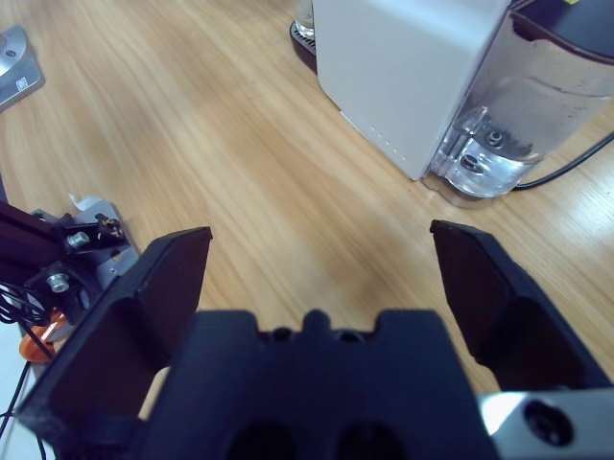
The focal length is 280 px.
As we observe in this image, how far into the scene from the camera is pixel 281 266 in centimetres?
27.5

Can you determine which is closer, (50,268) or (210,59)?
(50,268)

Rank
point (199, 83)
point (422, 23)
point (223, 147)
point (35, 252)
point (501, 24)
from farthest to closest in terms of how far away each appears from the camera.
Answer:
point (199, 83)
point (223, 147)
point (35, 252)
point (422, 23)
point (501, 24)

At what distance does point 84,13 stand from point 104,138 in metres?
0.291

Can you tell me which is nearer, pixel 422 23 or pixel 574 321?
pixel 422 23

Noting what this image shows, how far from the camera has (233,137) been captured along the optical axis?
1.094 ft

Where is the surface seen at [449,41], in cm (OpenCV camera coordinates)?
(8.2, -12.4, 17.3)

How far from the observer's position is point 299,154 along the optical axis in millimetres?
320

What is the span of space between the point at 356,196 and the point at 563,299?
0.208 m

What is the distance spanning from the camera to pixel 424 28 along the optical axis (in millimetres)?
183

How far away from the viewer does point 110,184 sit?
321 millimetres

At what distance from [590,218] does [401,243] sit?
0.615ft

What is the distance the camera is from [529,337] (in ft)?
0.238

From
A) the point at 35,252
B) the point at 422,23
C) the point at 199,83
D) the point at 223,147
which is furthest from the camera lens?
the point at 199,83

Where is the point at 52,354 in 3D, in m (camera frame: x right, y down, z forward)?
(-0.240, 0.101, 0.253)

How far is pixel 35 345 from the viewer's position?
0.243 meters

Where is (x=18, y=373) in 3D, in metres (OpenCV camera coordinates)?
(-0.283, 0.124, 0.259)

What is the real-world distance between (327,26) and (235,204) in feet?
0.630

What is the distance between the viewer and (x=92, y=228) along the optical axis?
267 millimetres

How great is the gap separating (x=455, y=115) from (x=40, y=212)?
382mm

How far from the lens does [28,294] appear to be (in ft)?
0.776

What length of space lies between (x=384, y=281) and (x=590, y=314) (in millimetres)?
180
